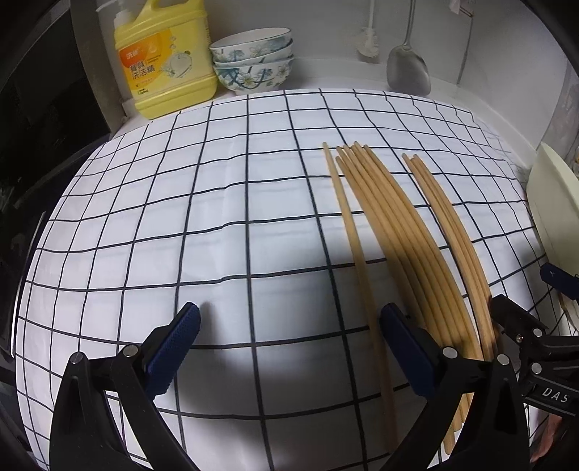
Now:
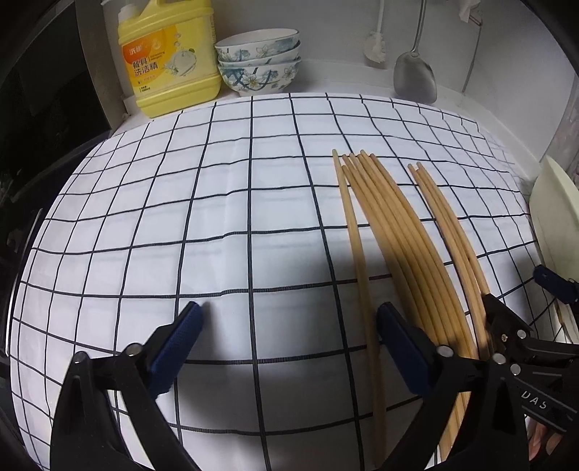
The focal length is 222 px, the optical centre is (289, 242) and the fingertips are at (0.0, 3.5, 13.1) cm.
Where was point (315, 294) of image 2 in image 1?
[312, 278]
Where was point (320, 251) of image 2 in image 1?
[315, 237]
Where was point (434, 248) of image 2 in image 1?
[429, 233]
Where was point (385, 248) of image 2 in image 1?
[380, 234]
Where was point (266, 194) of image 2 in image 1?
[263, 186]
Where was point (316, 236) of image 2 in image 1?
[311, 223]
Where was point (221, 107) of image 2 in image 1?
[218, 106]
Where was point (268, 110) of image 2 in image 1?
[264, 107]
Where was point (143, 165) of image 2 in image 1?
[144, 164]
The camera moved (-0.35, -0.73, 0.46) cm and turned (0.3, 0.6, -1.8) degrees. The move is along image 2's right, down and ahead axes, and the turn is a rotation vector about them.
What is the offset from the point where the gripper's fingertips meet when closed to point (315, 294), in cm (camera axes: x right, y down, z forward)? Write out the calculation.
In image 1: (312, 278)
Lens distortion: small
Without the rotation = (312, 278) rotated by (-0.3, -0.6, 1.8) degrees = (309, 280)
Parallax in y = 280 - 294 = -14 px
Pixels from centre = 280 - 242 = 38 px
Depth = (focal length * move down - pixels from centre * move ahead) / parallax = (222 * (-0.73) - 38 * 0.46) / (-14) = (-162.06 - 17.48) / (-14) = -179.54 / (-14) = 12.8 cm
Right of the camera = (x - centre x) * depth / focal length = (315 - 289) * 12.8 / 222 = 1.5 cm
Down from the camera = (y - centre y) * depth / focal length = (294 - 242) * 12.8 / 222 = 3.0 cm
Offset = (right, down, depth) - fingertips = (1.5, 3.0, 12.8) - (0.0, 3.5, 13.1) = (1.5, -0.5, -0.3) cm
Between the fingers? yes
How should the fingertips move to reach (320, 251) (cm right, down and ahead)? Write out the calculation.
In image 1: (315, 237)
Lens distortion: small
Without the rotation = (315, 237) rotated by (-0.3, -0.6, 1.8) degrees = (313, 239)
Parallax in y = 239 - 251 = -12 px
Pixels from centre = 239 - 242 = -3 px
Depth = (focal length * move down - pixels from centre * move ahead) / parallax = (222 * (-0.73) - (-3) * 0.46) / (-12) = (-162.06 - (-1.38)) / (-12) = -160.68 / (-12) = 13.4 cm
Right of the camera = (x - centre x) * depth / focal length = (320 - 289) * 13.4 / 222 = 1.9 cm
Down from the camera = (y - centre y) * depth / focal length = (251 - 242) * 13.4 / 222 = 0.5 cm
Offset = (right, down, depth) - fingertips = (1.9, 0.5, 13.4) - (0.0, 3.5, 13.1) = (1.9, -3.0, 0.3) cm
Between the fingers? no
